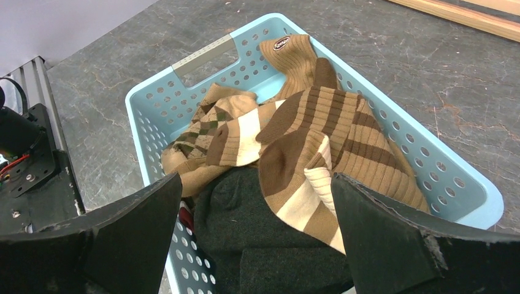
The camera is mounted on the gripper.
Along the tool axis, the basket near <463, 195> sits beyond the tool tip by 6 mm.
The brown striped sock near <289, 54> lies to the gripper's right.
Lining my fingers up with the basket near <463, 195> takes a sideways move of 141 mm to the right.
